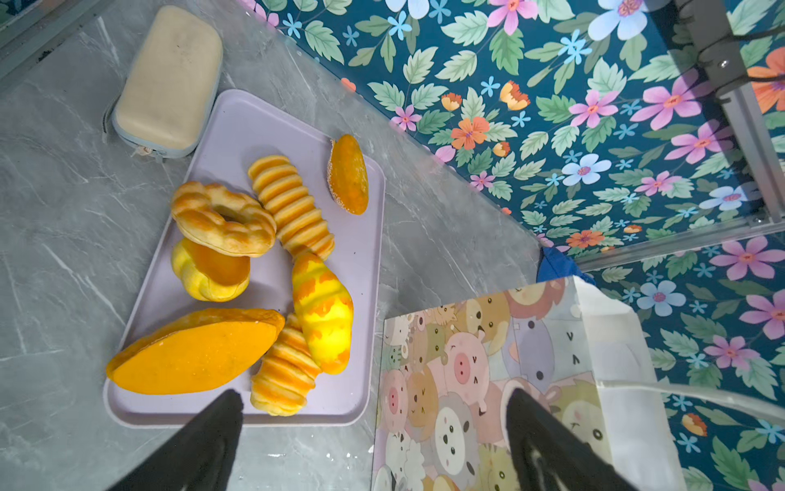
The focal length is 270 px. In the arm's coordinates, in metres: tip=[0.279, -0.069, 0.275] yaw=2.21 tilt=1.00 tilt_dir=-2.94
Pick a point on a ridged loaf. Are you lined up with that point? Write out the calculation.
Ridged loaf: pixel (293, 205)
Going straight down, the gripper lands at: (238, 386)
Error right in the image ≈ 0.020 m
Error up in the image ≈ 0.191 m
Image right, in the arm's axes = (cos(yaw), sin(yaw)) = (cos(2.21), sin(2.21)) = (-0.597, 0.803)
Image up, in the arm's axes = (-sin(yaw), cos(yaw)) = (-0.803, -0.597)
Move = error right × image right + error up × image up = 0.020 × (-0.597, 0.803) + 0.191 × (-0.803, -0.597) = (-0.165, -0.098) m
Target = tip + move = (0.279, -0.069) + (-0.165, -0.098) = (0.114, -0.167) m
Distance to move = √((-0.165)² + (-0.098)²) = 0.192 m
Lined up (within 0.02 m)? 0.192 ≥ 0.02, so no
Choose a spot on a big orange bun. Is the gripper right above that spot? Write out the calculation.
Big orange bun: pixel (195, 352)
Going straight down, the gripper lands at: (238, 386)
Error right in the image ≈ -0.049 m
Error up in the image ≈ 0.028 m
Image right, in the arm's axes = (cos(yaw), sin(yaw)) = (cos(2.21), sin(2.21)) = (-0.597, 0.803)
Image up, in the arm's axes = (-sin(yaw), cos(yaw)) = (-0.803, -0.597)
Move = error right × image right + error up × image up = -0.049 × (-0.597, 0.803) + 0.028 × (-0.803, -0.597) = (0.007, -0.056) m
Target = tip + move = (0.279, -0.069) + (0.007, -0.056) = (0.286, -0.125) m
Distance to move = √(0.007² + (-0.056)²) = 0.056 m
Lined up (within 0.02 m)? 0.056 ≥ 0.02, so no
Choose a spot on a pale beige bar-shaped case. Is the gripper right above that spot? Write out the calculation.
Pale beige bar-shaped case: pixel (170, 80)
Going straight down, the gripper lands at: (238, 386)
Error right in the image ≈ -0.128 m
Error up in the image ≈ 0.289 m
Image right, in the arm's axes = (cos(yaw), sin(yaw)) = (cos(2.21), sin(2.21)) = (-0.597, 0.803)
Image up, in the arm's axes = (-sin(yaw), cos(yaw)) = (-0.803, -0.597)
Move = error right × image right + error up × image up = -0.128 × (-0.597, 0.803) + 0.289 × (-0.803, -0.597) = (-0.156, -0.275) m
Target = tip + move = (0.279, -0.069) + (-0.156, -0.275) = (0.123, -0.344) m
Distance to move = √((-0.156)² + (-0.275)²) = 0.316 m
Lined up (within 0.02 m)? 0.316 ≥ 0.02, so no
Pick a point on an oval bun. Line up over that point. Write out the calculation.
Oval bun: pixel (348, 174)
Going straight down, the gripper lands at: (238, 386)
Error right in the image ≈ 0.088 m
Error up in the image ≈ 0.254 m
Image right, in the arm's axes = (cos(yaw), sin(yaw)) = (cos(2.21), sin(2.21)) = (-0.597, 0.803)
Image up, in the arm's axes = (-sin(yaw), cos(yaw)) = (-0.803, -0.597)
Move = error right × image right + error up × image up = 0.088 × (-0.597, 0.803) + 0.254 × (-0.803, -0.597) = (-0.256, -0.081) m
Target = tip + move = (0.279, -0.069) + (-0.256, -0.081) = (0.023, -0.150) m
Distance to move = √((-0.256)² + (-0.081)²) = 0.269 m
Lined up before the move (within 0.02 m)? 0.269 ≥ 0.02, so no
